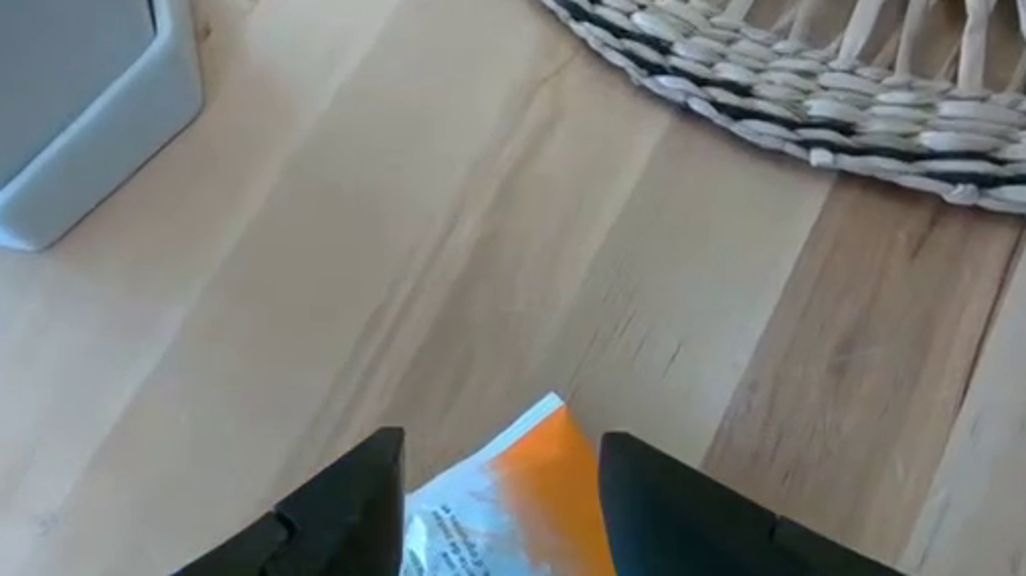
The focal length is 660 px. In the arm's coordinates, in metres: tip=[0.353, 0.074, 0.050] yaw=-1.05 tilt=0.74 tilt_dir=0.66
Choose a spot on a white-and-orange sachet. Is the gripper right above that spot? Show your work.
White-and-orange sachet: at (515, 568)
Spot straight below the gripper: (524, 504)
Error right in the picture ≈ -0.002 m
Error up in the picture ≈ -0.014 m
Picture right, in the arm's axes = (cos(yaw), sin(yaw)) = (cos(-1.05), sin(-1.05)) = (0.498, -0.867)
Picture up, in the arm's axes = (-sin(yaw), cos(yaw)) = (0.867, 0.498)
Move = error right × picture right + error up × picture up = -0.002 × (0.498, -0.867) + (-0.014) × (0.867, 0.498) = (-0.013, -0.005) m
Goal = tip + move = (0.353, 0.074) + (-0.013, -0.005) = (0.340, 0.069) m
Length of the move = √((-0.013)² + (-0.005)²) = 0.014 m
Lined up (within 0.02 m)? 0.014 < 0.02, so yes
